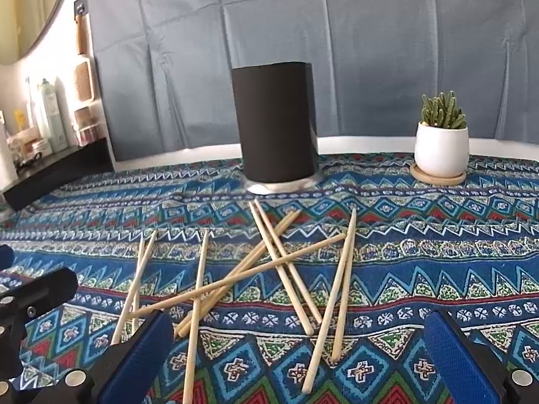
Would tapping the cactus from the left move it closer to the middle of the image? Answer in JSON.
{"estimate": "no"}
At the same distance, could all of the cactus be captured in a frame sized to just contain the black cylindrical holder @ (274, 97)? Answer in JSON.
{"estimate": "yes"}
